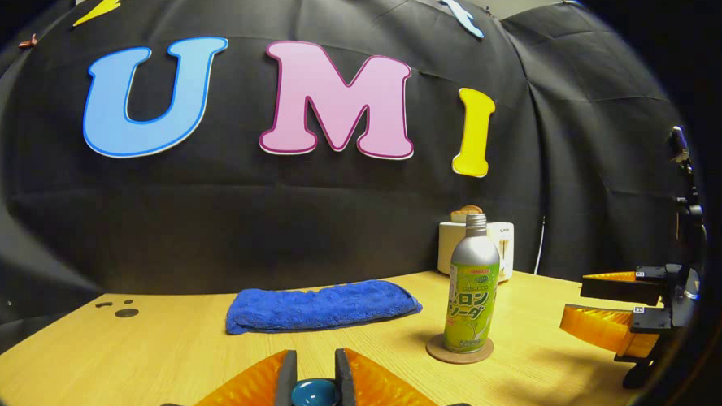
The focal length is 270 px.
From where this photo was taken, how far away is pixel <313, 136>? 53.6cm.
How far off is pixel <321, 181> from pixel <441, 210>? 34.8cm.
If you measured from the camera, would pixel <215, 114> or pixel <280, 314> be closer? Pixel <280, 314>.
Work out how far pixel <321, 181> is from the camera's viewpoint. 56.2cm.
